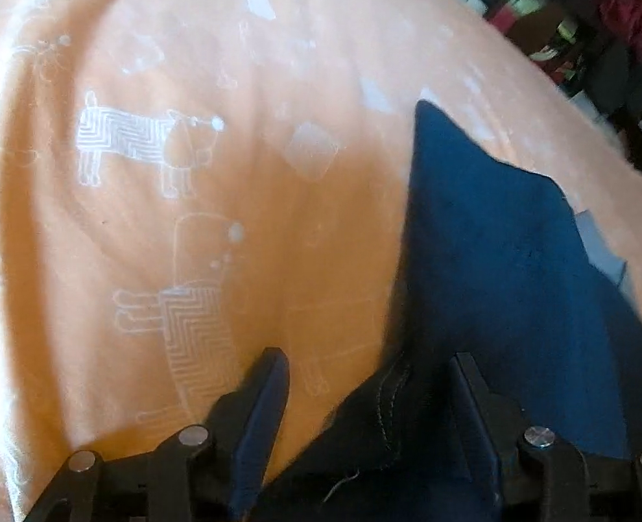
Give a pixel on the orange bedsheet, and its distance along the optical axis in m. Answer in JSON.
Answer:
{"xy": [84, 55], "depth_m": 0.119}

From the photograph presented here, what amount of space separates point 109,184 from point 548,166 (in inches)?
18.04

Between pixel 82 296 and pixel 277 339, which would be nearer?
pixel 82 296

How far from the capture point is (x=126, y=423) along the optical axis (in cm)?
8.1

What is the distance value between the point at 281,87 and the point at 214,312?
12.0 centimetres

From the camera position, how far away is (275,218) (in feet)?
0.461

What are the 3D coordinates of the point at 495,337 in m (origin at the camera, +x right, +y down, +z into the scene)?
(0.069, 0.031, 0.148)

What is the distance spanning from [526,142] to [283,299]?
0.398 metres

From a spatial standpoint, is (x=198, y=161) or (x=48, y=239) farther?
(x=198, y=161)

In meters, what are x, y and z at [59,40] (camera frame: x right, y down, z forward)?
(-0.105, -0.084, 0.115)

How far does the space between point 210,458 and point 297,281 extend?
0.071 meters

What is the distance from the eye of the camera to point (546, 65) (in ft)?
4.113

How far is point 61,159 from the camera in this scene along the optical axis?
0.099 meters

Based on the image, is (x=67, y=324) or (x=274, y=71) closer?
(x=67, y=324)

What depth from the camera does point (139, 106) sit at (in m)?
0.125

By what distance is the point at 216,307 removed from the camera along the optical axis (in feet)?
0.364

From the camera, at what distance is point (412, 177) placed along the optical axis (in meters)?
0.207

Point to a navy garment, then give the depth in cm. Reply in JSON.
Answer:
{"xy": [506, 256], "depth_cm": 17.7}

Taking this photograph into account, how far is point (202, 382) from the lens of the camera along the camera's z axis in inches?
3.85
